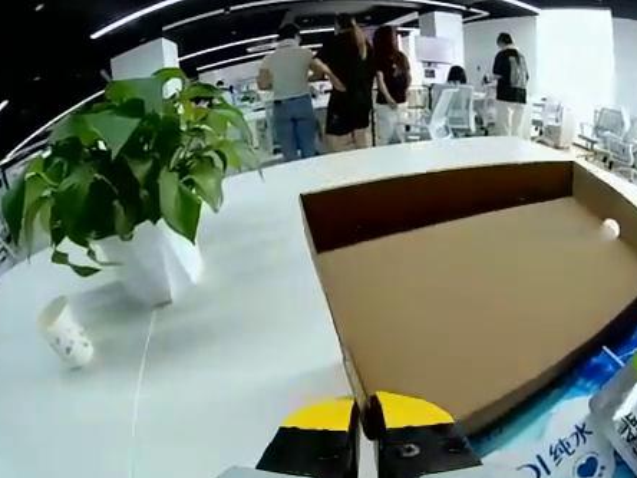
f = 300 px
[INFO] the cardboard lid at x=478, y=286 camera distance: 17.7 cm
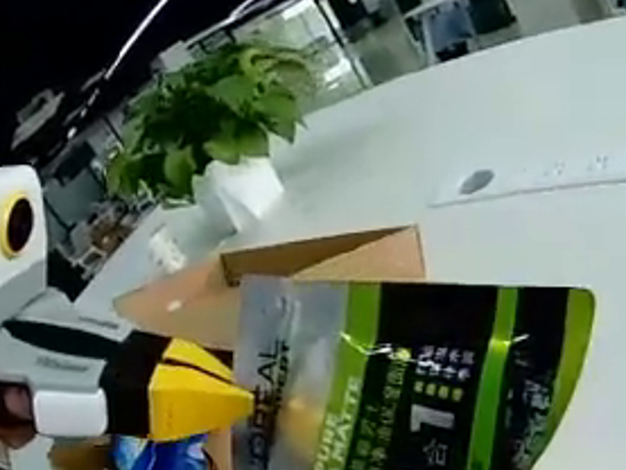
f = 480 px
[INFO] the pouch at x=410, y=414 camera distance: 12.9 cm
